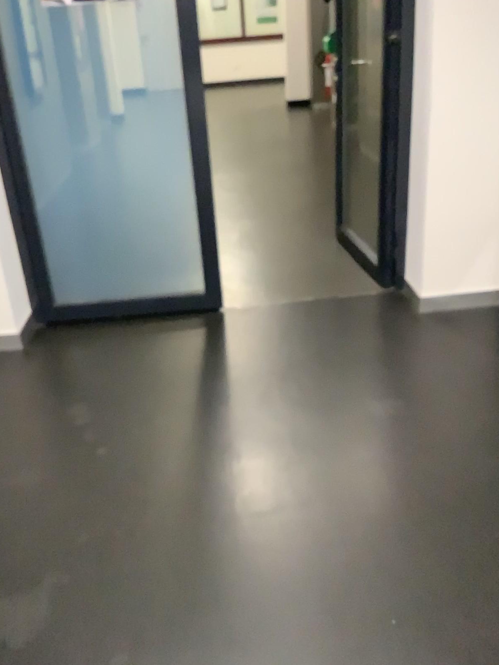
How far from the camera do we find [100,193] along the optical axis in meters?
3.20

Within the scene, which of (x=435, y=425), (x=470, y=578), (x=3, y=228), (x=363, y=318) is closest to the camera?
(x=470, y=578)

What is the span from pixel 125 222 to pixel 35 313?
2.06ft

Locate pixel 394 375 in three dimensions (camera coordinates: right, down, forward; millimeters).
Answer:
(579, 171, 2706)

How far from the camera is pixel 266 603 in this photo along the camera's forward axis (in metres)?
1.73

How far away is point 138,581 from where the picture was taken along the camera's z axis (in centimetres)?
183

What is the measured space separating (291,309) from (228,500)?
4.73 feet

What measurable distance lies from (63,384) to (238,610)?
142cm

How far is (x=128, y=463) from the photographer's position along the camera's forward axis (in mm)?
2305

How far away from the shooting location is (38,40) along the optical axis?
114 inches

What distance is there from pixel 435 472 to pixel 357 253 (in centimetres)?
212

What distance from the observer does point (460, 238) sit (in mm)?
3092

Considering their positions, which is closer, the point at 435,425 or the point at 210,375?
the point at 435,425

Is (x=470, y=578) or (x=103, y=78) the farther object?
(x=103, y=78)

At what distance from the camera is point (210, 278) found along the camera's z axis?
3344 mm

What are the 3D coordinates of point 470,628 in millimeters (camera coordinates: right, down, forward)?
(523, 703, 1630)

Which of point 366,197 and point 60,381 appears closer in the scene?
point 60,381

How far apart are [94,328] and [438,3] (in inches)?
82.9

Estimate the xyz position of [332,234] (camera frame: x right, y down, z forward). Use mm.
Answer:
(539, -637, 4391)

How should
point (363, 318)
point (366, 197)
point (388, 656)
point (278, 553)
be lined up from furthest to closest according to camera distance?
point (366, 197) > point (363, 318) > point (278, 553) > point (388, 656)

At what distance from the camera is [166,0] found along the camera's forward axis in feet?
9.30

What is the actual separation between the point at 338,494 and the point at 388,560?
293 mm

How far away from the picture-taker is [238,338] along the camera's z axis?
3.12m
